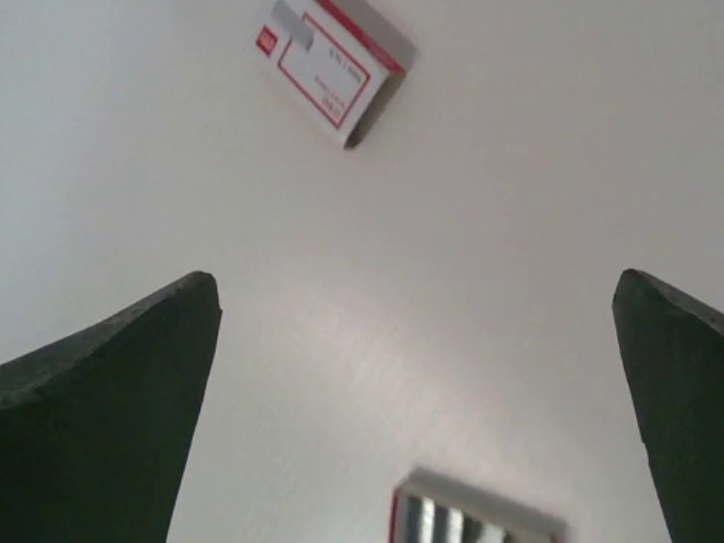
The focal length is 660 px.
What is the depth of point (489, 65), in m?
0.24
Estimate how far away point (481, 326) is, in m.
0.26
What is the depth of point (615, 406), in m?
0.23
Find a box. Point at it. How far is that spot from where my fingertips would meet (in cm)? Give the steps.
Where the fingertips would meet: at (415, 283), depth ≈ 14.9 cm
Box: at (324, 59), depth ≈ 26.8 cm
Forward = object depth - fingertip depth = 26.8 - 14.9 = 11.9 cm
Right of the fingertips ≈ -3.8 cm
Down from the fingertips ≈ -7.7 cm
Distance = √(forward² + right² + down²) = √(11.9² + (-3.8)² + (-7.7)²) = 14.7 cm
